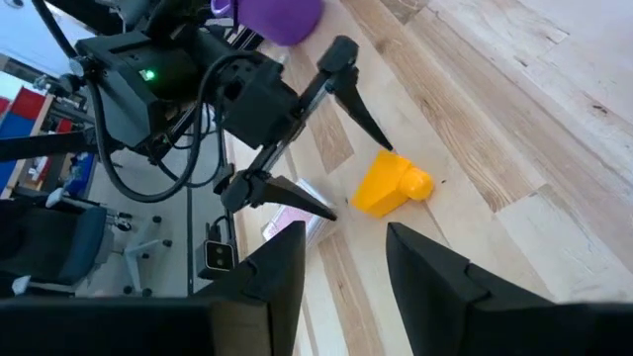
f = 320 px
What's the depth of point (441, 207) in this frame (centimeters)? Just the number. 29.3
distance camera point (326, 62)
Give it in centimeters. Just the number. 26.1
Which is the closer of the two, point (195, 325) or point (154, 232)? point (195, 325)
Distance of point (326, 62) relative to point (164, 286) (centimeters)? Just the number. 257.8
